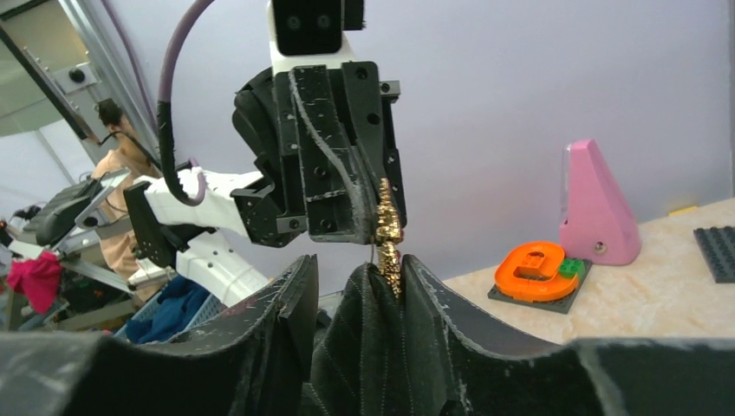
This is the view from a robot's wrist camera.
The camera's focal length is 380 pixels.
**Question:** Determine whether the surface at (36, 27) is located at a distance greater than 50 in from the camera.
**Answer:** Yes

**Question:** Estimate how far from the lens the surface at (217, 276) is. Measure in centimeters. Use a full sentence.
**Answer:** The surface at (217, 276) appears at a camera distance of 48.9 cm.

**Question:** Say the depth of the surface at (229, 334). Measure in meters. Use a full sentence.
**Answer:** Seen from the camera, the surface at (229, 334) lies at a depth of 0.073 m.

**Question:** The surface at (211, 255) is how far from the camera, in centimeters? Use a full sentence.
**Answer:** From where the picture was taken, the surface at (211, 255) is about 50.2 cm away.

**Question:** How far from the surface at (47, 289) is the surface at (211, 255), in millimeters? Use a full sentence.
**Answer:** Measured in 3D, the distance from the surface at (211, 255) to the surface at (47, 289) is 2575 mm.

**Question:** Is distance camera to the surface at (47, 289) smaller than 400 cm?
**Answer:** Yes

